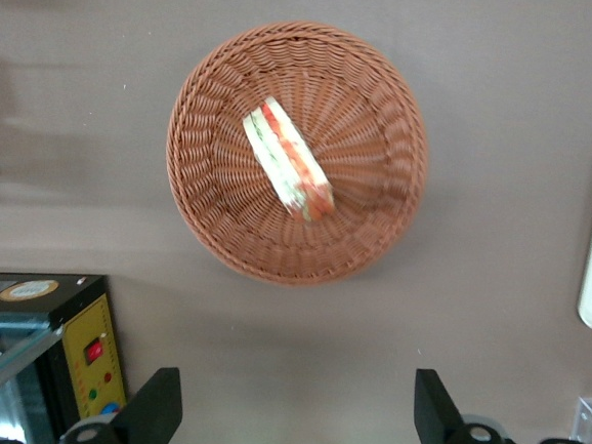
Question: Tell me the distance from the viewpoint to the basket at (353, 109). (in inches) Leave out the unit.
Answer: 18.4

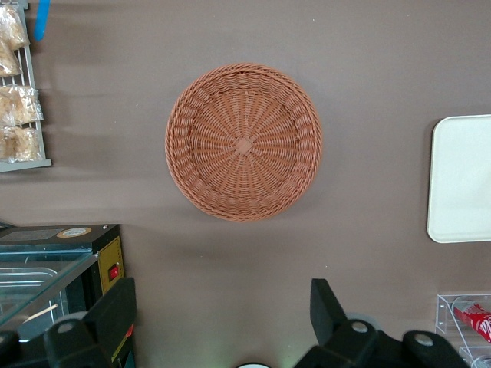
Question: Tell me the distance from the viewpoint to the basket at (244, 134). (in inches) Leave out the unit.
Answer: 23.4

